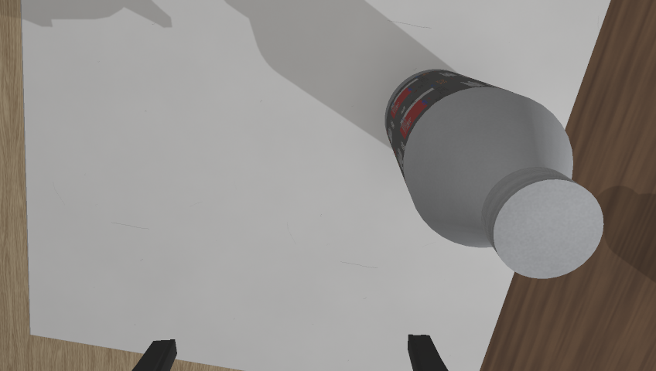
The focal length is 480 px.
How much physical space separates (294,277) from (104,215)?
0.146m

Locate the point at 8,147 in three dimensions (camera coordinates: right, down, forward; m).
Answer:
(-0.882, -0.106, 1.315)

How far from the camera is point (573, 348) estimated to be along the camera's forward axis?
1.187 feet

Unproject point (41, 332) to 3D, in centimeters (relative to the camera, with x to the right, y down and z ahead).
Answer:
(-22.8, 11.7, 37.8)

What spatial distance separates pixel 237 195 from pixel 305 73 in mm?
98

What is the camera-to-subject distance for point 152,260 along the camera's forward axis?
1.165ft

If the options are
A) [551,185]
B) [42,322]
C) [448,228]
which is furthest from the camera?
[42,322]

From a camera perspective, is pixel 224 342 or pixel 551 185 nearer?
pixel 551 185

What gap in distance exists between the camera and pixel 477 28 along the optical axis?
29.7cm

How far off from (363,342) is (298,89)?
0.198 meters

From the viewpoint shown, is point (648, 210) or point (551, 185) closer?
point (551, 185)

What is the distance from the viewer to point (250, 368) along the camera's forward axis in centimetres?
38.0

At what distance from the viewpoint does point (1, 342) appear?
1.511m

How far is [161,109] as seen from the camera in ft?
1.051

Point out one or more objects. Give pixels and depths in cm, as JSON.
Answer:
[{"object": "bottle", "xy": [482, 162], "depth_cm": 15.7}]

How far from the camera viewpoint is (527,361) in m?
0.367

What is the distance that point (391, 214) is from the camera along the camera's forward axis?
336mm

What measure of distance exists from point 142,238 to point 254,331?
0.361ft
